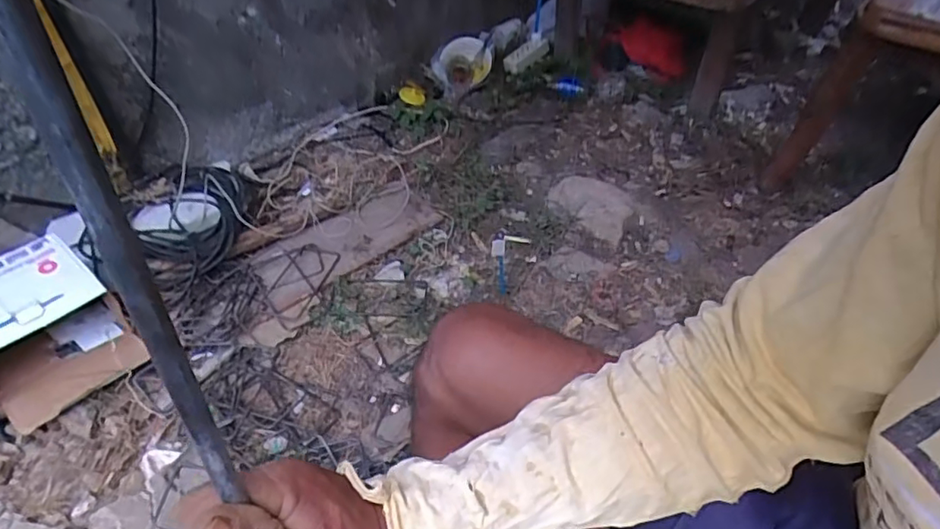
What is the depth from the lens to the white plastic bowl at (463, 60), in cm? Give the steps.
Edge pixels: (433, 64), (492, 64)
True size parallel to the image plane ≈ 17.3 cm
Apparent size = 492 - 433 = 59 px
Focal length ≈ 570 px
Depth = focal length * true size / apparent size = 570 * 17.3 / 59 = 167.1 cm
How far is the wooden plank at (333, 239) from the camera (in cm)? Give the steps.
Edge pixels: (263, 284), (422, 198)
True size parallel to the image plane ≈ 39.4 cm
Apparent size = sqrt((422 - 263)^2 + (284 - 198)^2) = 181 px
Depth = focal length * true size / apparent size = 570 * 39.4 / 181 = 124.1 cm
